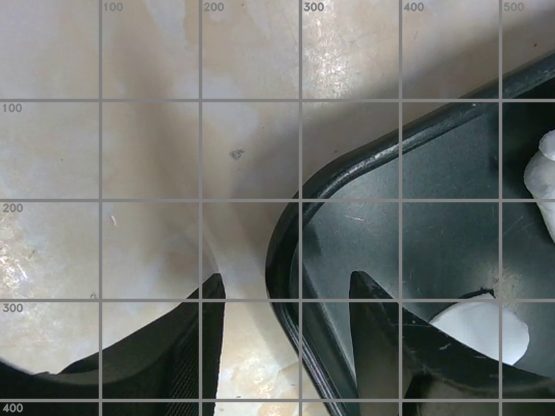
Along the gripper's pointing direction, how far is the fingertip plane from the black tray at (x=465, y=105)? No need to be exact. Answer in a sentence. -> It's 0.03 metres.
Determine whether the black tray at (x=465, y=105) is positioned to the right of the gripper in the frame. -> yep
